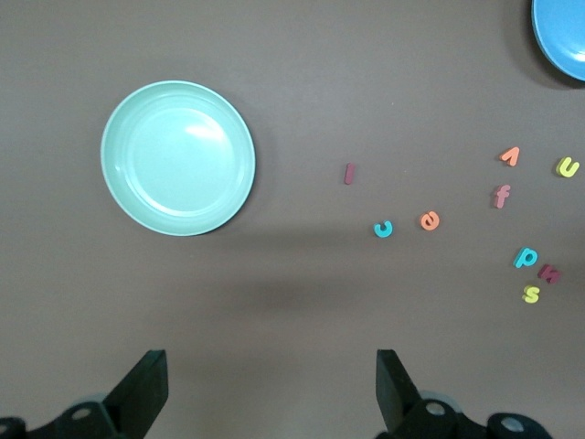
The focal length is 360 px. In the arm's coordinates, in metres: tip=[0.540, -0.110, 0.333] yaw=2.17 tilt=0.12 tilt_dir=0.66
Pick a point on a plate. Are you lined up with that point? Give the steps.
Plate: at (179, 160)
Going straight down, the gripper lands at: (285, 218)
Offset right in the picture ≈ -0.140 m
Offset up in the picture ≈ 0.084 m
Picture right, in the arm's axes = (cos(yaw), sin(yaw)) = (cos(2.17), sin(2.17)) = (-0.564, 0.826)
Picture up, in the arm's axes = (-sin(yaw), cos(yaw)) = (-0.826, -0.564)
Move = offset right · picture right + offset up · picture up = -0.140 · (-0.564, 0.826) + 0.084 · (-0.826, -0.564) = (0.010, -0.163) m
Goal = tip + move = (0.540, -0.110) + (0.010, -0.163) = (0.550, -0.273) m
Length of the move = √(0.010² + (-0.163)²) = 0.163 m
Lined up (within 0.02 m)? 0.163 ≥ 0.02, so no
